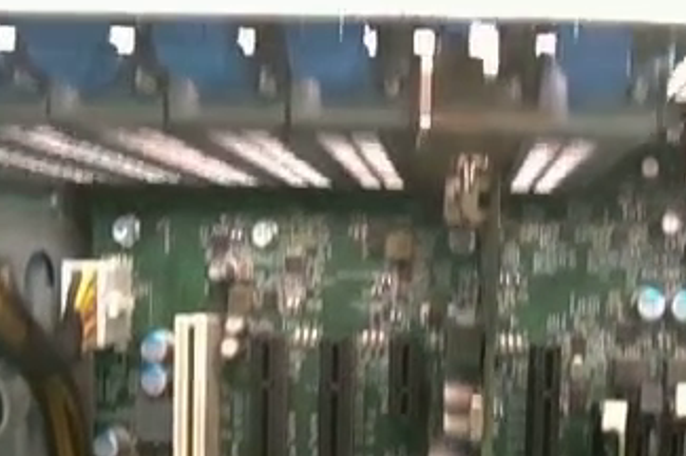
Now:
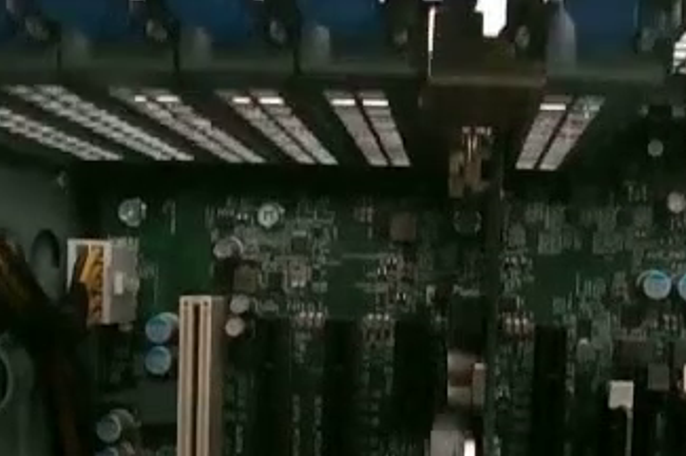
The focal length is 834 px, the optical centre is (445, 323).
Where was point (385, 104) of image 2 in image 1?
[377, 140]
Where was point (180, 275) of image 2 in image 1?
[175, 292]
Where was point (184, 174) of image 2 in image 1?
[177, 195]
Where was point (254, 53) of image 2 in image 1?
[245, 104]
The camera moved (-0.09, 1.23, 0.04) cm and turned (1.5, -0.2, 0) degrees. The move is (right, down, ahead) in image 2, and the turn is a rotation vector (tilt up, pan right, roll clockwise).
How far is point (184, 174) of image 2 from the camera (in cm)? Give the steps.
Match in image 1: (177, 195)
Lens distortion: small
With the camera's turn undone = (177, 195) rotated by (-1.5, 0.2, 0) degrees = (181, 217)
Disparity in y = 217 - 174 = 43 px
Pixels from centre = 217 - 323 = -106 px
Depth = (focal length * move down - pixels from centre * move ahead) / disparity = (834 * 1.23 - (-106) * 0.04) / 43 = (1025.82 - (-4.24)) / 43 = 1030.06 / 43 = 24.0 cm
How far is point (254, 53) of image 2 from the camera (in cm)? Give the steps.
Match in image 1: (245, 104)
Lens distortion: small
With the camera's turn undone = (245, 104) rotated by (-1.5, 0.2, 0) degrees = (249, 127)
Disparity in y = 127 - 53 = 74 px
Pixels from centre = 127 - 323 = -196 px
Depth = (focal length * move down - pixels from centre * move ahead) / disparity = (834 * 1.23 - (-196) * 0.04) / 74 = (1025.82 - (-7.84)) / 74 = 1033.66 / 74 = 14.0 cm
